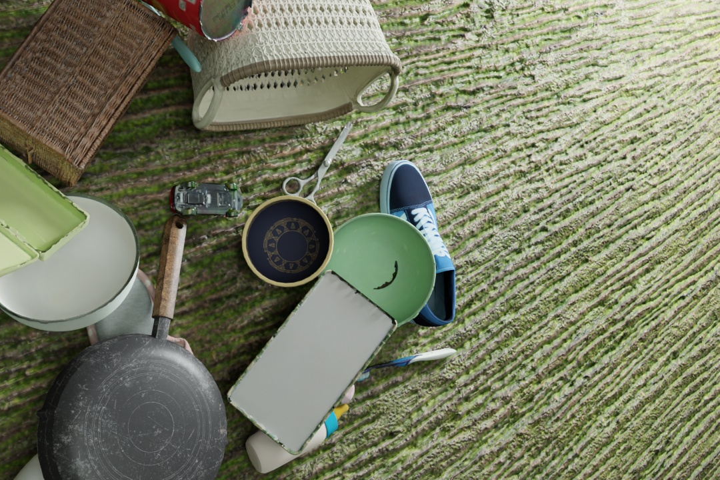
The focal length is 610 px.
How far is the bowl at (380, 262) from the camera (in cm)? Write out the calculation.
Edges: (339, 226), (429, 297)
Real span ≈ 15.3 cm
Apparent span = √((429 - 339)² + (297 - 226)²) = 115 px
Depth = focal length × real span / apparent span = 610 × 15.3 / 115 = 81.2 cm
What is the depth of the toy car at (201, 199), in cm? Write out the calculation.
Edges: (169, 197), (242, 200)
Real span ≈ 8.9 cm
Apparent span = √((242 - 169)² + (200 - 197)²) = 73 px
Depth = focal length × real span / apparent span = 610 × 8.9 / 73 = 74.4 cm
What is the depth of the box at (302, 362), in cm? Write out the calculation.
Edges: (364, 295), (259, 430)
Real span ≈ 20.7 cm
Apparent span = √((364 - 259)² + (430 - 295)²) = 171 px
Depth = focal length × real span / apparent span = 610 × 20.7 / 171 = 73.8 cm
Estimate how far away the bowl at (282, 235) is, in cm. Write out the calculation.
Edges: (241, 240), (333, 240)
Real span ≈ 11.6 cm
Apparent span = 333 - 241 = 92 px
Depth = focal length × real span / apparent span = 610 × 11.6 / 92 = 76.9 cm
